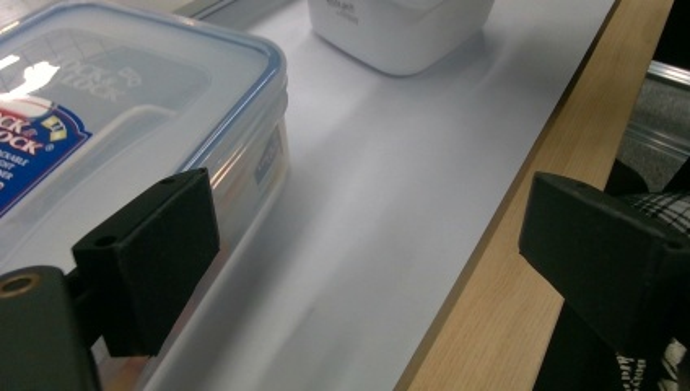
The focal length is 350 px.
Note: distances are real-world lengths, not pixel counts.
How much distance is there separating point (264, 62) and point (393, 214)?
94 millimetres

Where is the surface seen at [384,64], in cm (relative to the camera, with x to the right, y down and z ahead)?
(2.7, -9.0, 24.2)

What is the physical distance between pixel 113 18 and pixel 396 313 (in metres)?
0.182

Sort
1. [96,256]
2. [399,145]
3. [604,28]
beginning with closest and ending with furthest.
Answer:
[96,256] < [399,145] < [604,28]

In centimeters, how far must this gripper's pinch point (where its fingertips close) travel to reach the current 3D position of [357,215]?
7.0

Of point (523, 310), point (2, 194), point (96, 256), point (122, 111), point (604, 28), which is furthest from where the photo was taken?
point (604, 28)

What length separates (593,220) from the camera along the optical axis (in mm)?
75

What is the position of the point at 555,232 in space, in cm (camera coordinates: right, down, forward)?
(5.1, 0.9, 8.5)

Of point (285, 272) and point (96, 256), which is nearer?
point (96, 256)

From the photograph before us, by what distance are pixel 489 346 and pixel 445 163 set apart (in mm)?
98

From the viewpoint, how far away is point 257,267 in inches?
6.44

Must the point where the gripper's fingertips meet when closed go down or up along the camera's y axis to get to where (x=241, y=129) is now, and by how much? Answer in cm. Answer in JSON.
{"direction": "up", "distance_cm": 2.6}

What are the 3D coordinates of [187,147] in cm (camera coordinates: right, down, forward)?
(-5.2, -1.6, 11.6)

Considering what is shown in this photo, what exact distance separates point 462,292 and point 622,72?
0.239 metres

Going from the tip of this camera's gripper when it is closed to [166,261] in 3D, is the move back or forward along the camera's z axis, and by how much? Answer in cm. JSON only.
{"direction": "back", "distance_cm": 3.7}

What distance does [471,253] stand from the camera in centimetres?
17.2

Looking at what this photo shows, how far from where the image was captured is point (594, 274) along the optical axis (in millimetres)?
75

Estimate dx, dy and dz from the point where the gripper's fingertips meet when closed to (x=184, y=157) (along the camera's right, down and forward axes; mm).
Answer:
(-61, -14, 2)

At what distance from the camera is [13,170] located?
0.106 m

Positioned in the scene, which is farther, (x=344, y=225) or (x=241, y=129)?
(x=344, y=225)

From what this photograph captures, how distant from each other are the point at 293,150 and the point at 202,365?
0.117m

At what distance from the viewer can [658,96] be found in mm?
938

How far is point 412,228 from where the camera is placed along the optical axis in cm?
17.8

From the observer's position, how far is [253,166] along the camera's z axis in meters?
0.146

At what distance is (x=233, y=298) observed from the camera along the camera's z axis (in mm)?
155

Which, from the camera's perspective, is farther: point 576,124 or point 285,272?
point 576,124

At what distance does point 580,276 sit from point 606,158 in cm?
18.0
